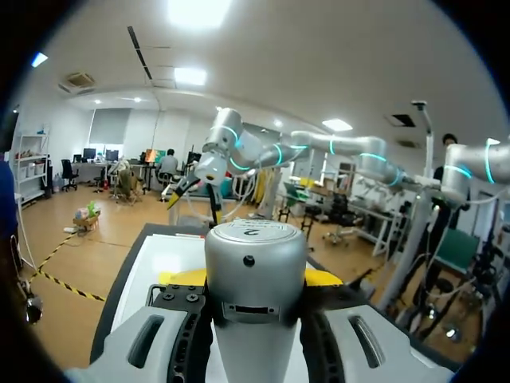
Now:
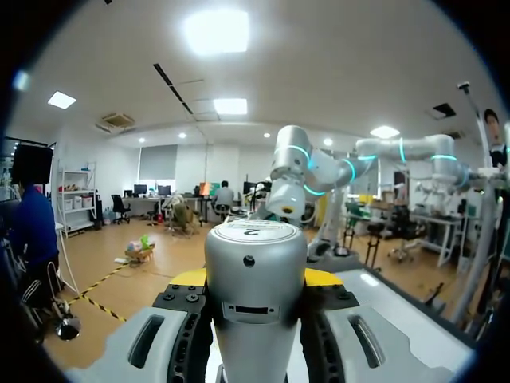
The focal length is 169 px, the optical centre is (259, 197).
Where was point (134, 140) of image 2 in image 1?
[90, 101]
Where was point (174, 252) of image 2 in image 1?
[118, 220]
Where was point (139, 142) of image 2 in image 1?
[94, 103]
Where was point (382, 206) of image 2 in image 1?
[321, 191]
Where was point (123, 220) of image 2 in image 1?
[71, 187]
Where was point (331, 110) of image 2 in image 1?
[288, 95]
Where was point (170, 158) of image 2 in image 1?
[122, 122]
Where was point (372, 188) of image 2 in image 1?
[314, 174]
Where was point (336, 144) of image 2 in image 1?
[286, 127]
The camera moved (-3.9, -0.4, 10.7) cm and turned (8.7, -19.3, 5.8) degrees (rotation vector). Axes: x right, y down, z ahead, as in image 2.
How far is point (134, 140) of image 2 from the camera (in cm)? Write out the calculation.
Match in image 1: (90, 101)
Lens distortion: too large to triangulate
Estimated depth ≈ 380.1 cm
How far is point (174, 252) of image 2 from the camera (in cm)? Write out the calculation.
Match in image 1: (118, 220)
Lens distortion: too large to triangulate
Estimated depth ≈ 243.2 cm
